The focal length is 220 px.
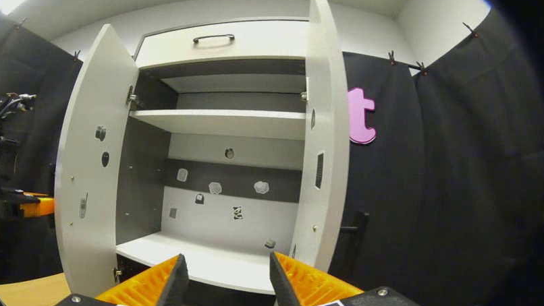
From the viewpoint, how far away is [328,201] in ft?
0.60

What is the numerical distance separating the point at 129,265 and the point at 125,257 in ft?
0.32

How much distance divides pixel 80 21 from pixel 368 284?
3230mm

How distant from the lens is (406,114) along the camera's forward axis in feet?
3.06

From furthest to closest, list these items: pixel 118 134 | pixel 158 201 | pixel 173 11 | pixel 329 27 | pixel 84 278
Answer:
1. pixel 173 11
2. pixel 158 201
3. pixel 118 134
4. pixel 84 278
5. pixel 329 27

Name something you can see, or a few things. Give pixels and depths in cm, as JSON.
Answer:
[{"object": "pale grey double-door shoe cabinet", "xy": [224, 43], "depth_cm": 53.4}]

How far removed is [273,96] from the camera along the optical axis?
789 millimetres

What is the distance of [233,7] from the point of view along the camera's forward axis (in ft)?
4.14

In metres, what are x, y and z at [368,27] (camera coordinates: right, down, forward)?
(0.718, -0.946, 1.142)

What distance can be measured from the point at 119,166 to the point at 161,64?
376mm

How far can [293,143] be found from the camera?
790 mm

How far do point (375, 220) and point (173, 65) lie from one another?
3.474ft

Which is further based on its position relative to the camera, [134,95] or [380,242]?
[380,242]

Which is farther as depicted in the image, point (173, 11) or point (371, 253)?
point (173, 11)

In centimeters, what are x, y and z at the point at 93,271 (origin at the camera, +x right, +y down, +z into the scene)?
(-45.6, 37.6, 34.6)

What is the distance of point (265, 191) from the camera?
782mm

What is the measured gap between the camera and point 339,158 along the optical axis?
0.19 metres

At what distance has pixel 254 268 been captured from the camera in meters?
0.61
